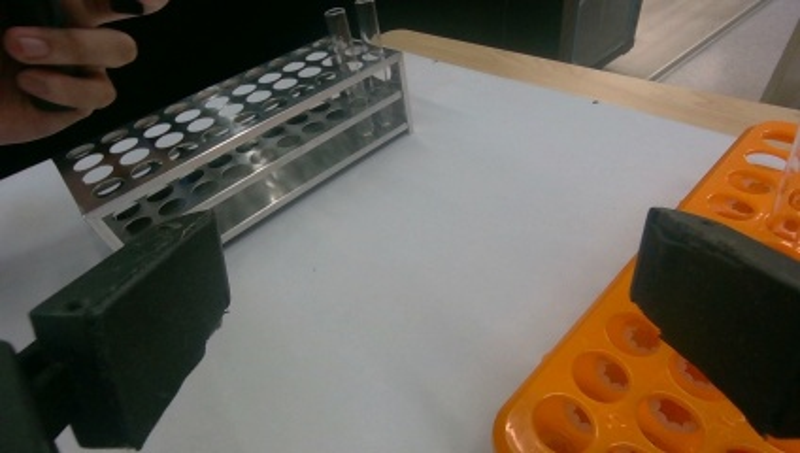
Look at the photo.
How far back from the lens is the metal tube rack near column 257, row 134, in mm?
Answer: 274
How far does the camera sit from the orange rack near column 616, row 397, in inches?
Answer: 5
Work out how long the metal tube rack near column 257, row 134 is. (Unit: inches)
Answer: 10
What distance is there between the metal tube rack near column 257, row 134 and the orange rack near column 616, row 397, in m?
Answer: 0.25
